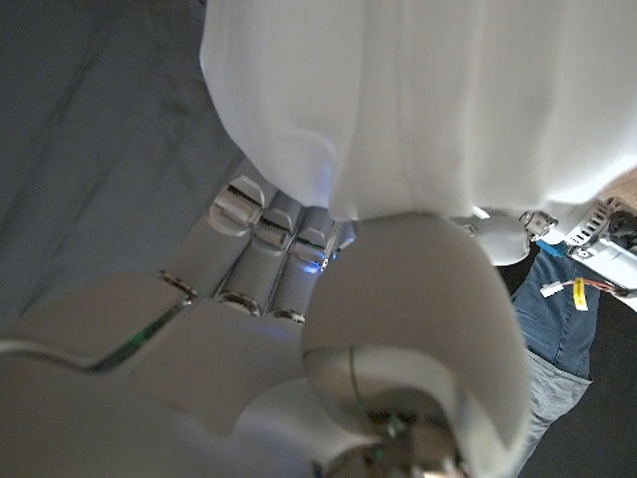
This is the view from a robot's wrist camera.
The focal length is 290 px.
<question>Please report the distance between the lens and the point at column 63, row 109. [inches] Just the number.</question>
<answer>18.8</answer>
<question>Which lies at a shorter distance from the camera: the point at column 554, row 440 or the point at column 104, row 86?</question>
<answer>point at column 104, row 86</answer>
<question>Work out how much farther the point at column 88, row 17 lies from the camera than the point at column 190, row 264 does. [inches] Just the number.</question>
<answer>13.5</answer>
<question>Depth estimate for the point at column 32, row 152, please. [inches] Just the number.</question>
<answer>19.0</answer>
